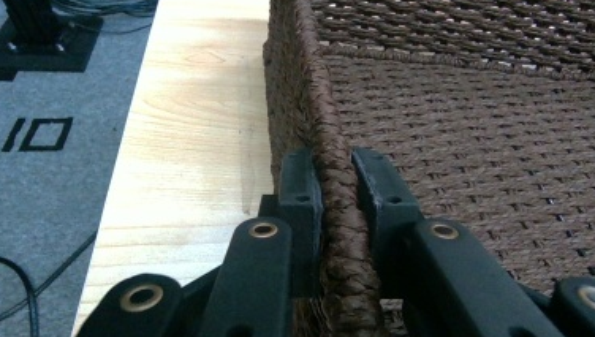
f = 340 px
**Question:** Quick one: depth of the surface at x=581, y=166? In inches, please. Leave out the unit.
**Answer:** 10

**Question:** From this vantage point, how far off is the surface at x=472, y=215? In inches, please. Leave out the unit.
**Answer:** 8

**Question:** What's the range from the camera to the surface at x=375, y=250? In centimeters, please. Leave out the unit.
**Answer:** 8

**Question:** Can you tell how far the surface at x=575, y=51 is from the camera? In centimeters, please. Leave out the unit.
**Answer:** 31

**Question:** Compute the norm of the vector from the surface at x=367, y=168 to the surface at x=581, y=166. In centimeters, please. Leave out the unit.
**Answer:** 25

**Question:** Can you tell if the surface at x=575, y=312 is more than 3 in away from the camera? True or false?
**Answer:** false

